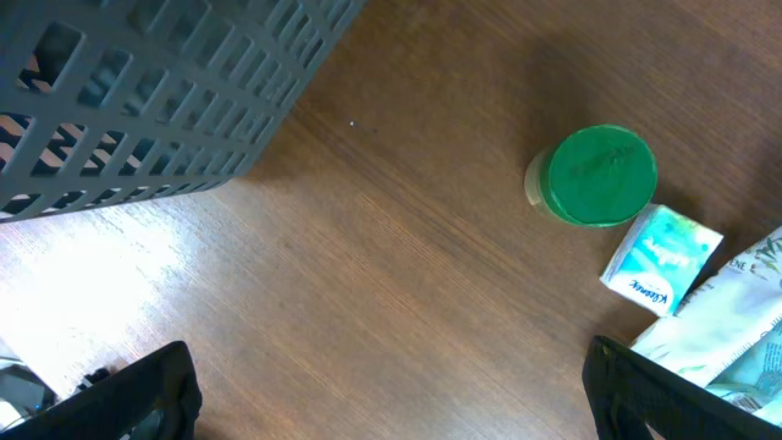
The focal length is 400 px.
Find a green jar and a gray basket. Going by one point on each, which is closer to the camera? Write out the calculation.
Green jar: pixel (590, 179), depth ~ 25.3 cm
Gray basket: pixel (153, 86), depth ~ 18.8 cm
Compare the depths: 18.8 < 25.3
Answer: gray basket
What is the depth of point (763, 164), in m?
0.313
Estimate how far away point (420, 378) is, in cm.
36.0
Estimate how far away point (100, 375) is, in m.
0.407
